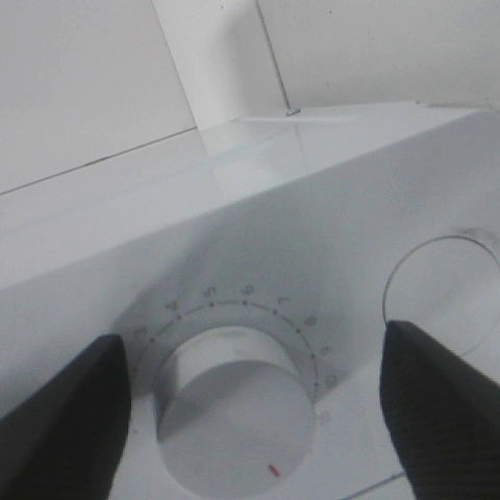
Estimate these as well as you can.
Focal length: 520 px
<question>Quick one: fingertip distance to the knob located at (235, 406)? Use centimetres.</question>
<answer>Distance is 1.0 centimetres.</answer>
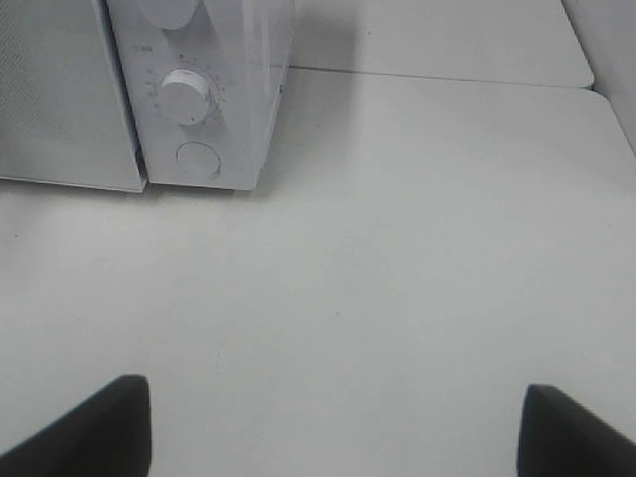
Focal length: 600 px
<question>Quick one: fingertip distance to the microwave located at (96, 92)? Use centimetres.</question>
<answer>Distance is 41.9 centimetres.</answer>
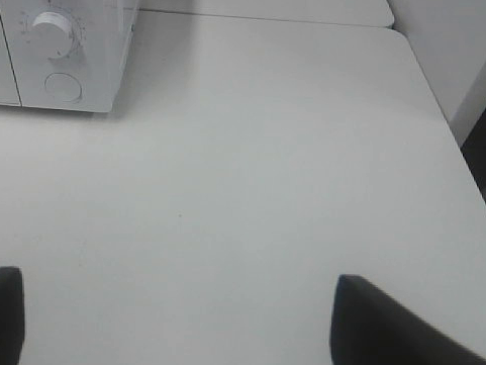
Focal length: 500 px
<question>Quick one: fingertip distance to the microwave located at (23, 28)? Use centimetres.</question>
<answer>Distance is 39.7 centimetres.</answer>
